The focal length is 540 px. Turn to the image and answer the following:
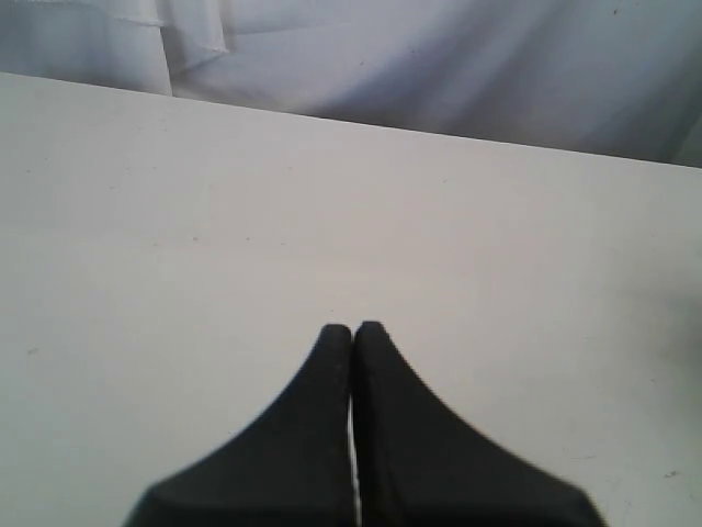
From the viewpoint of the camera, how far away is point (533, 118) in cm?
86.5

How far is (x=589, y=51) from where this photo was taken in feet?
2.64

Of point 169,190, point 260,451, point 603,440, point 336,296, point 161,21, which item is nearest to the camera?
point 260,451

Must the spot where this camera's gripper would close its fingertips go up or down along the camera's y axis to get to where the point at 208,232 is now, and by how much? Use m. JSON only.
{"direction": "up", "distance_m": 0.038}

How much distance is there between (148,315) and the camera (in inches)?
14.73

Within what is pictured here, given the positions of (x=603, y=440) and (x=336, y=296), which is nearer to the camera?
(x=603, y=440)

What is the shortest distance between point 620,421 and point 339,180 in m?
0.34

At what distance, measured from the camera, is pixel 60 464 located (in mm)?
282

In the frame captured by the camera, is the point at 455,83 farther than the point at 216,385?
Yes

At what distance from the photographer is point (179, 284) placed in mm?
404

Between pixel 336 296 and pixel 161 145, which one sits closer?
pixel 336 296

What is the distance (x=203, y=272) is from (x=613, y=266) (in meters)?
0.35

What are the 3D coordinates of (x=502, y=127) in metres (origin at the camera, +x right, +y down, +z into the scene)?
(0.249, -0.180, 0.879)

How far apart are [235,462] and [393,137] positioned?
2.052ft

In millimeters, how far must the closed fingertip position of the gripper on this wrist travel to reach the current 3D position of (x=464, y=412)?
233

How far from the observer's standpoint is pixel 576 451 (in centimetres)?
31.5

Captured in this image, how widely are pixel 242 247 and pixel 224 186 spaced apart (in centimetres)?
10.5

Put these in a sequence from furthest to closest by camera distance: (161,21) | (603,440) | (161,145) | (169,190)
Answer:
(161,21) > (161,145) > (169,190) > (603,440)

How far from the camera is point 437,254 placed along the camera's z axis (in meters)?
0.47

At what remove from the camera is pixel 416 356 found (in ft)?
1.20

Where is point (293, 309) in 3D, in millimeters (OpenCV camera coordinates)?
(-40, 51, 392)

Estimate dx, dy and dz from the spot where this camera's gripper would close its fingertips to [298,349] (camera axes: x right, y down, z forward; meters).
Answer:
(-0.035, 0.042, 0.241)

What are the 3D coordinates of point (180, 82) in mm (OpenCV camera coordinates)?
(-278, -257, 894)

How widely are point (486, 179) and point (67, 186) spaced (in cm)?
42.1

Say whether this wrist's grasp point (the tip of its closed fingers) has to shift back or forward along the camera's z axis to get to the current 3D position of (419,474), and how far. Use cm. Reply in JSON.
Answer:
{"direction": "back", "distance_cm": 5.9}

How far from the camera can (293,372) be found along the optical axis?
13.51 inches

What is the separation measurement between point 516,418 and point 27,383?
0.956 feet
